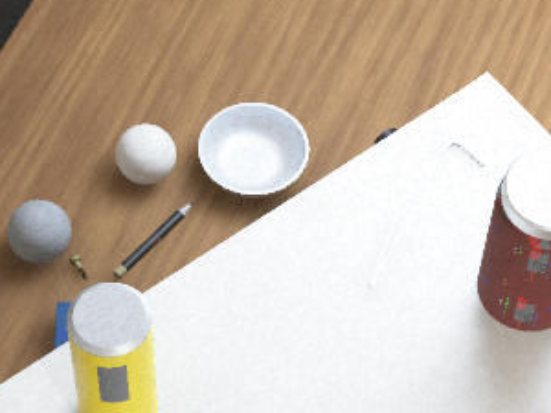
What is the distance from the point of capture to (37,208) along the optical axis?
1.764 m

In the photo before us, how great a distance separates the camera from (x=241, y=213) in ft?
6.010

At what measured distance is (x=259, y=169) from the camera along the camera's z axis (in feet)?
6.080

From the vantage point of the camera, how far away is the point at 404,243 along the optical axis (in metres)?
1.436

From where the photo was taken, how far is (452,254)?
1.432 m
